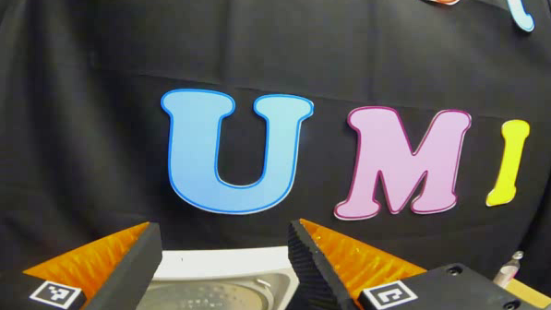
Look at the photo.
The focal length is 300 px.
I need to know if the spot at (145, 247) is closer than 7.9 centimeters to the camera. no
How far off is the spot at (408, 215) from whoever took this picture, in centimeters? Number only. 67.5
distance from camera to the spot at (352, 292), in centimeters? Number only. 9.2
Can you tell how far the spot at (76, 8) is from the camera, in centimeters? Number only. 52.3
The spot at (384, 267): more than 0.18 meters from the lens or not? no
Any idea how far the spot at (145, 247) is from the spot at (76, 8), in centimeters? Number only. 74.3
